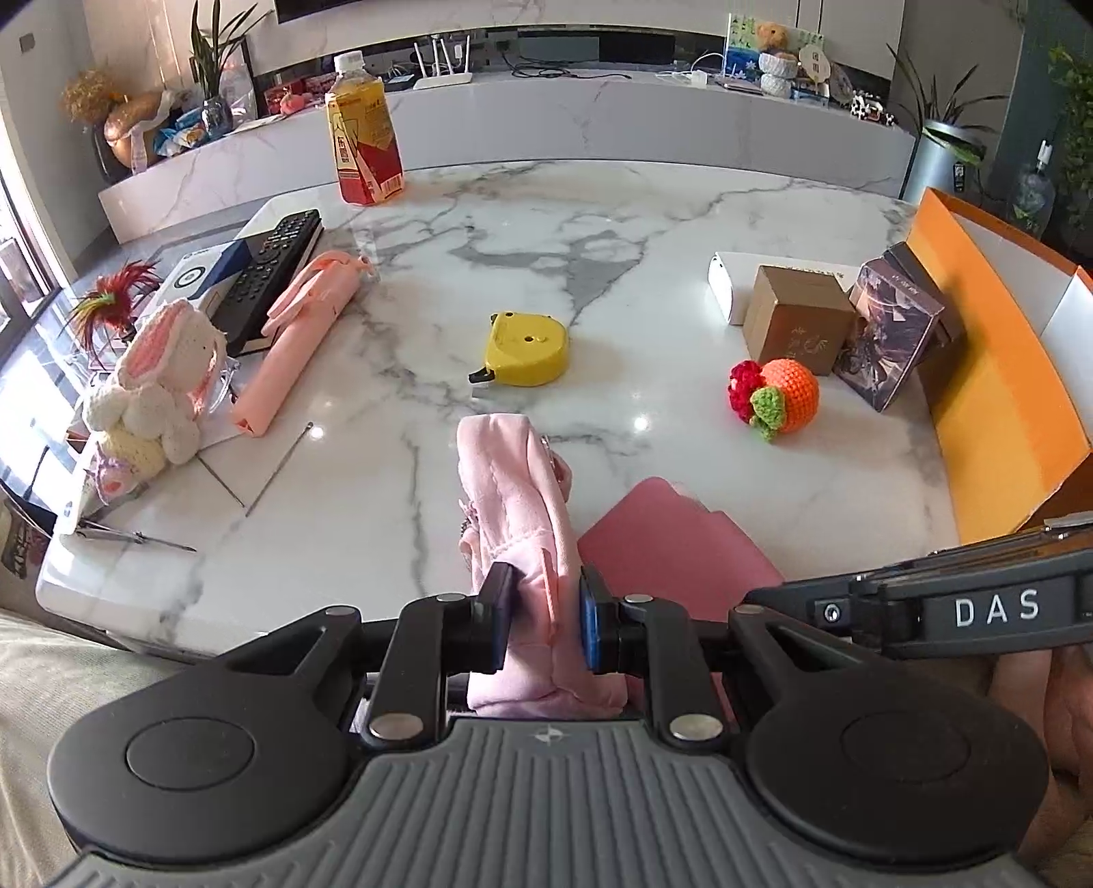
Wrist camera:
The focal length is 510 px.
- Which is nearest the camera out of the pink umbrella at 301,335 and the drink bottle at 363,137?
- The pink umbrella
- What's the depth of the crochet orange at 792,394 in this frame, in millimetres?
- ~259 millimetres
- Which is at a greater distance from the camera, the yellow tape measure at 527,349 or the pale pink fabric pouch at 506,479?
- The yellow tape measure
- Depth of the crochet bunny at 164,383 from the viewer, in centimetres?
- ~25.5 centimetres
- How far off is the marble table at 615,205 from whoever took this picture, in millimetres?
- ~472 millimetres
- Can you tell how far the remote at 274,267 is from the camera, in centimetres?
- ~38.1 centimetres
